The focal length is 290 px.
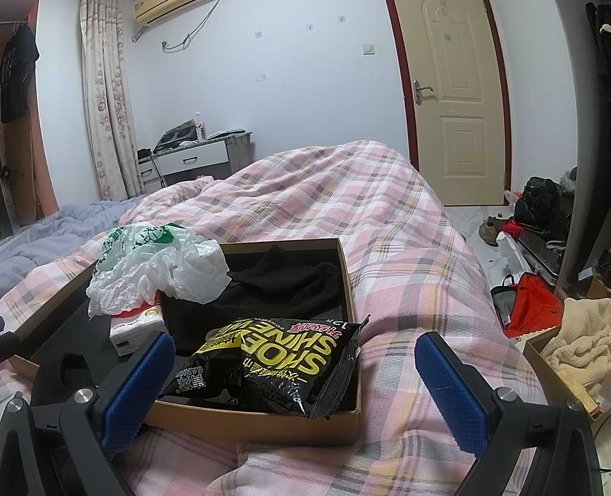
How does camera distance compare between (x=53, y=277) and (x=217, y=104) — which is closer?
(x=53, y=277)

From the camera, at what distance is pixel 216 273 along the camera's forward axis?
204mm

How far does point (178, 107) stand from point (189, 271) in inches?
95.55

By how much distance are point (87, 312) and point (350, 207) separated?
1.452 ft

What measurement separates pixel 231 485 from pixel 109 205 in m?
1.050

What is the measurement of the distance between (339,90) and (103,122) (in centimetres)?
170.2

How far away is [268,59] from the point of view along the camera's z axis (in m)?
1.825

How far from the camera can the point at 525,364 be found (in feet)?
0.466

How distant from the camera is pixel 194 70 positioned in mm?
1904

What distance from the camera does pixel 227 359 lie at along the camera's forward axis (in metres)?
0.136

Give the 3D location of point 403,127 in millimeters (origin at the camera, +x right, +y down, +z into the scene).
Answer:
(737, -904, 1927)

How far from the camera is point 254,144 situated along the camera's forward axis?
2135 mm

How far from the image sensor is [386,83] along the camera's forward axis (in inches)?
70.89

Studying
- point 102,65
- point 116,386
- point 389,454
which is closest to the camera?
point 116,386

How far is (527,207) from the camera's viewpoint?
0.921 metres

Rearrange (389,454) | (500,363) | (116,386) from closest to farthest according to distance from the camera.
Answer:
(116,386) → (389,454) → (500,363)

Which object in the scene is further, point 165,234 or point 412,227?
point 412,227

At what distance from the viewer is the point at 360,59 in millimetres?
1744

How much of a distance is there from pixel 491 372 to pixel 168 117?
2639mm

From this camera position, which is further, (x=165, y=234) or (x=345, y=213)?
(x=345, y=213)

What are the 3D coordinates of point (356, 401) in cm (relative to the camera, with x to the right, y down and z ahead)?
(2.4, 7.1, 11.8)

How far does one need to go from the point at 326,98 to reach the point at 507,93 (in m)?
1.478

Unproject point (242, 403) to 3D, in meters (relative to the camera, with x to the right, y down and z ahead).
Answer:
(-0.031, 0.079, 0.128)
